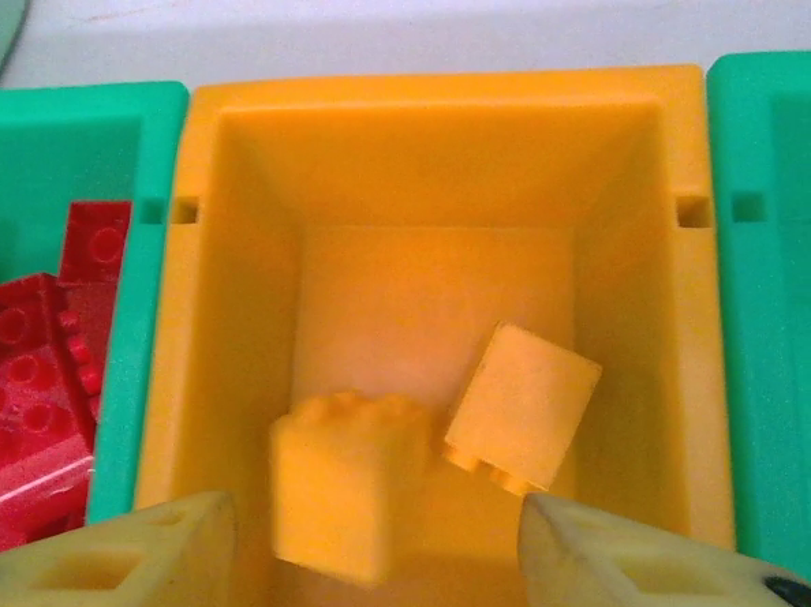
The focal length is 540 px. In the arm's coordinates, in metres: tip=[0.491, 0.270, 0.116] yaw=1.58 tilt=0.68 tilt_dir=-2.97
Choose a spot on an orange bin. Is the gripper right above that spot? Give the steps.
Orange bin: at (443, 102)
Spot straight below the gripper: (407, 484)
Error right in the picture ≈ 0.013 m
Error up in the picture ≈ 0.089 m
Picture right, in the arm's axes = (cos(yaw), sin(yaw)) = (cos(1.58), sin(1.58)) = (-0.009, 1.000)
Picture up, in the arm's axes = (-sin(yaw), cos(yaw)) = (-1.000, -0.009)
Move = error right · picture right + error up · picture up = 0.013 · (-0.009, 1.000) + 0.089 · (-1.000, -0.009) = (-0.089, 0.012) m
New position = tip + move = (0.491, 0.270) + (-0.089, 0.012) = (0.402, 0.282) m
Distance to move = √((-0.089)² + 0.012²) = 0.090 m
Lined up (within 0.02 m)? 0.090 ≥ 0.02, so no
